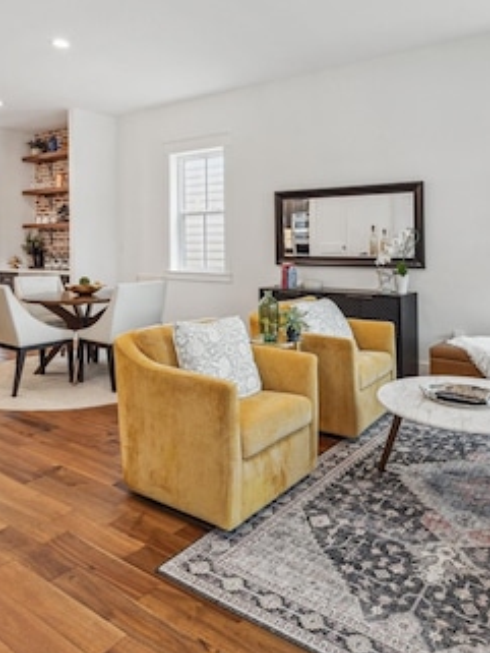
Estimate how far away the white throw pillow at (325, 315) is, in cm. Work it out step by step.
Edge pixels: (298, 301), (353, 339)
True size ≈ 44.8 cm
Size in pixels = √((353 − 298)² + (339 − 301)²) = 67 px
Focal length ≈ 530 px
Distance = focal length × true size / size in pixels = 530 × 44.8 / 67 = 354.4 cm
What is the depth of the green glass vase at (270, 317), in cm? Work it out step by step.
Edge pixels: (268, 291), (270, 343)
True size ≈ 32.1 cm
Size in pixels = √((270 − 268)² + (343 − 291)²) = 52 px
Distance = focal length × true size / size in pixels = 530 × 32.1 / 52 = 327.2 cm
